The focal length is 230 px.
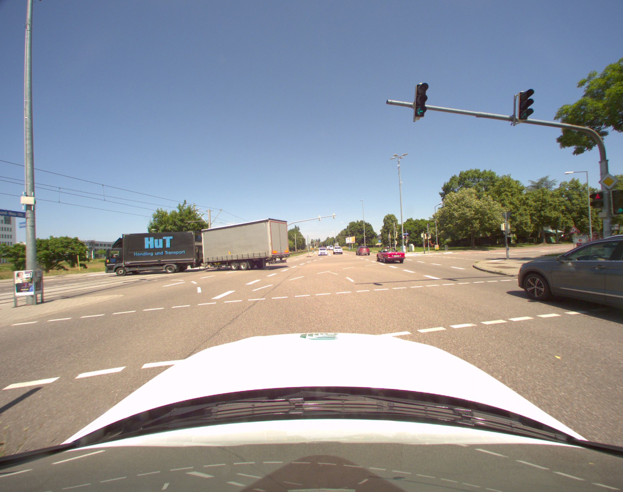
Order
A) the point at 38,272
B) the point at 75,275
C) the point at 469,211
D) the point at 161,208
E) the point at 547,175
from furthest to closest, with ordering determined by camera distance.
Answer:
the point at 547,175
the point at 469,211
the point at 161,208
the point at 75,275
the point at 38,272

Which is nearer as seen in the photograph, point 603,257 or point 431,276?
point 603,257

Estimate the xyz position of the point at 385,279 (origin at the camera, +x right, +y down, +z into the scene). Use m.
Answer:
(3.11, 1.53, 10.41)

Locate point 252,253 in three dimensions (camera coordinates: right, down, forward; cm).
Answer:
(-496, 70, 1818)

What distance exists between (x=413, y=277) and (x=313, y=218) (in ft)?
88.4

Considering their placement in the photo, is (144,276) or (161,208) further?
(161,208)

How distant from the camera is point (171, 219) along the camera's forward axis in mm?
36795

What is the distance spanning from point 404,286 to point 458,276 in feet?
13.7

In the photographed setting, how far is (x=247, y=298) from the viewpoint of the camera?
7.28 meters

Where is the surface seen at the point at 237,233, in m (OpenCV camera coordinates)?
(-6.37, -0.89, 18.87)

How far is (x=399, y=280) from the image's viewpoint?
998 centimetres

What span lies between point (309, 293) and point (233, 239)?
13165mm

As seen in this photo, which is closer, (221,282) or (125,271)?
(221,282)

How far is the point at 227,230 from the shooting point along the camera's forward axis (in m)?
19.4

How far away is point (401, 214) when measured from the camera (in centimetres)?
3384

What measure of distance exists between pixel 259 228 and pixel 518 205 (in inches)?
2032

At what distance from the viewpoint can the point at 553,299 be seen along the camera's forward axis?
5627 millimetres

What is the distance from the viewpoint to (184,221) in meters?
38.2

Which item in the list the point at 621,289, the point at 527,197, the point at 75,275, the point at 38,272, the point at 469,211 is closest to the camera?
the point at 621,289

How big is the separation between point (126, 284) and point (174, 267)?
7.18 meters

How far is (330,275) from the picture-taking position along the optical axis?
1222 centimetres

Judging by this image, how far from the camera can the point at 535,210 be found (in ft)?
163

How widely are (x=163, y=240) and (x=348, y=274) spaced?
17.8 metres
